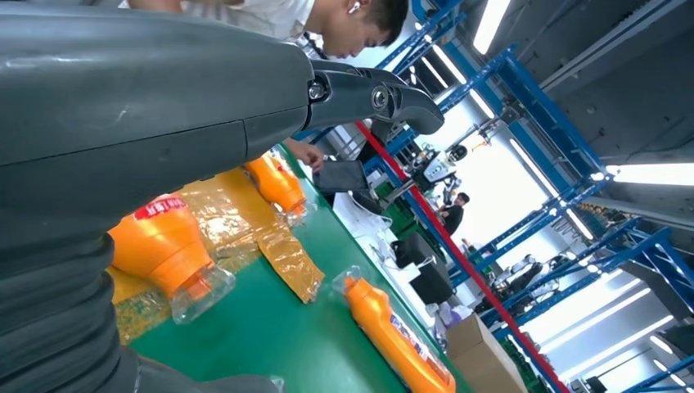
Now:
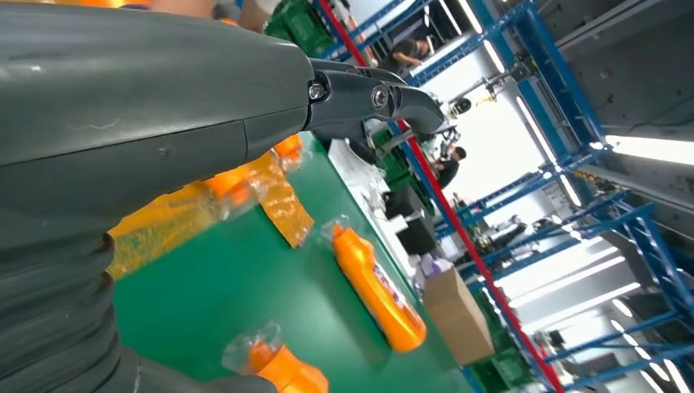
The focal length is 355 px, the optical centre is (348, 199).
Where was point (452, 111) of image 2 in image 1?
[449, 159]
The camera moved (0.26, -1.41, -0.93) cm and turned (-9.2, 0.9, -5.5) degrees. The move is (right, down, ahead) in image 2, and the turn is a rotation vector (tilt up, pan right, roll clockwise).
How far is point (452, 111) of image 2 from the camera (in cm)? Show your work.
Same point in image 1: (449, 159)
Lens distortion: small
Corrected for the turn = (449, 159) rotated by (9.2, -0.9, 5.5) degrees = (452, 110)
Disparity in y = 110 - 111 = -1 px, too small to triangulate
Estimated depth ≈ 357.5 cm
